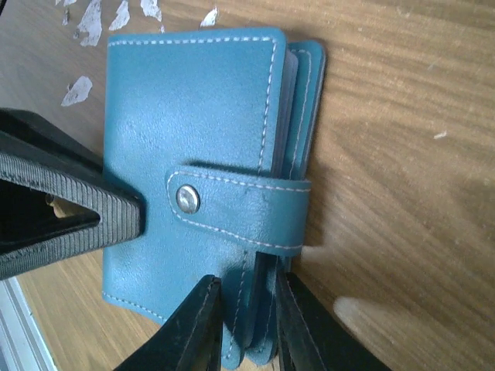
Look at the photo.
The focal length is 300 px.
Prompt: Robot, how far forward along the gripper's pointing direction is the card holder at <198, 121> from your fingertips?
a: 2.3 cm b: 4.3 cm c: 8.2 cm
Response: a

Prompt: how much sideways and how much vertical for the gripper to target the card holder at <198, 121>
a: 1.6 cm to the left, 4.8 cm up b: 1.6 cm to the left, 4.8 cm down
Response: a

